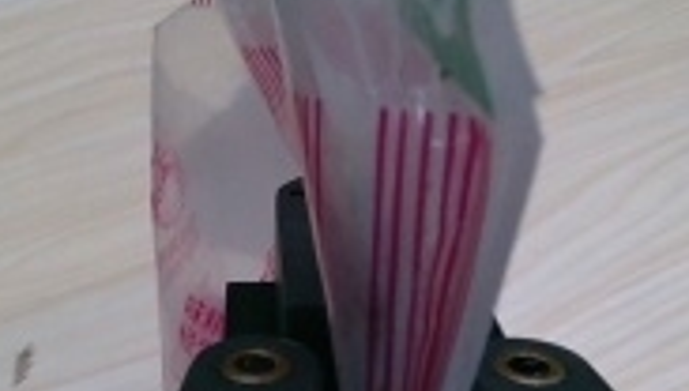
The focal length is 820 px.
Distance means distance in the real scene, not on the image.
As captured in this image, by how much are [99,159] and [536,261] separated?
183 millimetres

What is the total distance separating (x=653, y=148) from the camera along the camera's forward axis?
354 mm

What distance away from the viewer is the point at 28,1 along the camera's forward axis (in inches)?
16.18

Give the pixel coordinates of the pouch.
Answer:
[378,144]

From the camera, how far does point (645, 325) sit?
11.72 inches

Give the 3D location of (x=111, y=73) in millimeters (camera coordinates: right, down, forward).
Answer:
(-109, -57, 377)

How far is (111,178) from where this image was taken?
0.336m

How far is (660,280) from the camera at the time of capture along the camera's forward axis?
31.1cm

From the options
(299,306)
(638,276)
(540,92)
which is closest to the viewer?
(299,306)

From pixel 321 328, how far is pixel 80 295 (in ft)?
0.772

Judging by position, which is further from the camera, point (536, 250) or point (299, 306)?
point (536, 250)

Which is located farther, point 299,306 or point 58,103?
point 58,103

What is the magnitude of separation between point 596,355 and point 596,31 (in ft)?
0.583

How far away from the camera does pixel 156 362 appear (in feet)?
0.924

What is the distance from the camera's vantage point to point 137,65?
1.248 ft

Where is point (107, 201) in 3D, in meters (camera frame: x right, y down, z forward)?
(-0.097, 0.002, 0.328)

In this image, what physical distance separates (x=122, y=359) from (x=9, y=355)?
4.1 cm

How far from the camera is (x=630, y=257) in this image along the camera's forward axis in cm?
31.7
